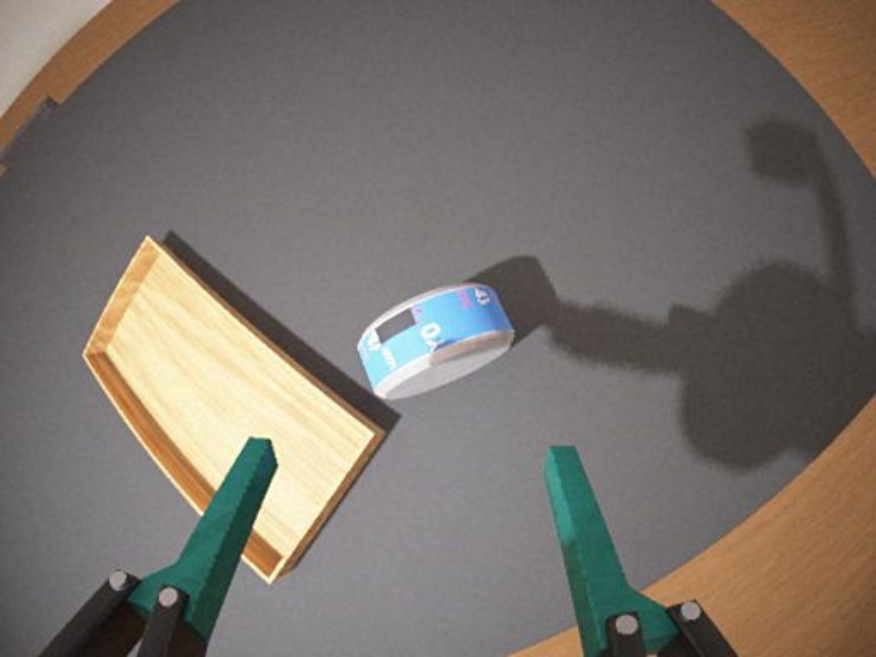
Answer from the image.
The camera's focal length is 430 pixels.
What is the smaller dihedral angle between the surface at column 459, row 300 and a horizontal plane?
approximately 31°

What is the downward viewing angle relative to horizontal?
approximately 74°

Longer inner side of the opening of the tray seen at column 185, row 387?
approximately 279 millimeters

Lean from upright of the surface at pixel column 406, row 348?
approximately 75°

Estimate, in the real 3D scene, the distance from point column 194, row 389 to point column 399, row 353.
approximately 213 millimeters

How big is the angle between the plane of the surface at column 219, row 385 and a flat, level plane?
approximately 0°

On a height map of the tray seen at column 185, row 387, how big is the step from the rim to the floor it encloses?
approximately 24 millimeters

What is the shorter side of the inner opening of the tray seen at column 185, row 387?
approximately 131 millimeters

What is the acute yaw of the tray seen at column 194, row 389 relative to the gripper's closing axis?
approximately 34°

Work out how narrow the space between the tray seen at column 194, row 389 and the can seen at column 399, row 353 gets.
approximately 25 millimeters

